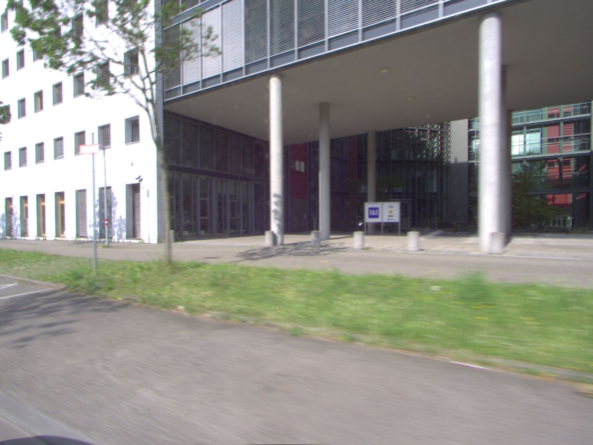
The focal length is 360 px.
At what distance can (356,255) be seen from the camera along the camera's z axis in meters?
11.3

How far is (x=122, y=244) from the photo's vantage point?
1790 centimetres

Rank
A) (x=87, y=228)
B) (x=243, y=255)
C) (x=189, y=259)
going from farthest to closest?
(x=87, y=228) → (x=243, y=255) → (x=189, y=259)

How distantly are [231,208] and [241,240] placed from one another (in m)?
6.90

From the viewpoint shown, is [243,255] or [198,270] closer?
[198,270]

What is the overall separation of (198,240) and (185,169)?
411 cm

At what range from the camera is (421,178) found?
4164 centimetres

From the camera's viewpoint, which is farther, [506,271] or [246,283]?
[506,271]

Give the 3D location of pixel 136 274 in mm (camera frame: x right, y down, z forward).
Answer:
(-3752, 1161, 8372)

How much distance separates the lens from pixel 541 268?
8449 millimetres

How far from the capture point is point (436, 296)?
5.58 meters

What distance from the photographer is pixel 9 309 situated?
246 inches

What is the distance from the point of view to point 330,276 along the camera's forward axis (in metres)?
7.05

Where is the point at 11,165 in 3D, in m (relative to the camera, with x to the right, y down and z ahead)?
(-22.99, -4.45, 28.58)

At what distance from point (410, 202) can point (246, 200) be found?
20.0 meters

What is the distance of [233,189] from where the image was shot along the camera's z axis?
2704 cm

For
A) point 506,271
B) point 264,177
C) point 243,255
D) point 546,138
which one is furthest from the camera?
point 546,138

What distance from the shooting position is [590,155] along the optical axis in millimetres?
37200

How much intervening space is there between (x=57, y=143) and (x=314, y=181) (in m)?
20.8

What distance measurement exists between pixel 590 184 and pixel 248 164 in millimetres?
33598

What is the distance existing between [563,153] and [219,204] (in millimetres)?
34940

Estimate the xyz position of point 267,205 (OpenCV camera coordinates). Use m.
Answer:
(-2.31, -1.21, 28.21)

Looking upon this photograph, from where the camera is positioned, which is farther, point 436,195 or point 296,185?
point 436,195
